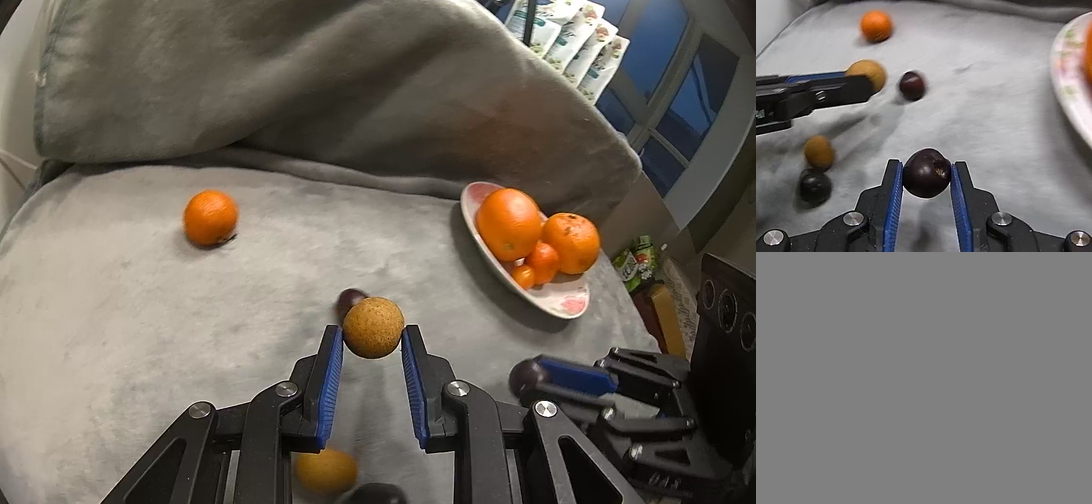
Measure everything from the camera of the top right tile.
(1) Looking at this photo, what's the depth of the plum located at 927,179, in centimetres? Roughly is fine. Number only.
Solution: 11
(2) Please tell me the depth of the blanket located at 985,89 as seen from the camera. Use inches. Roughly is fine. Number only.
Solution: 8
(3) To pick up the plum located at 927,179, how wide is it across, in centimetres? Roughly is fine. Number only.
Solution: 2
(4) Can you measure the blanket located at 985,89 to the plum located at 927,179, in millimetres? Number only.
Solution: 113
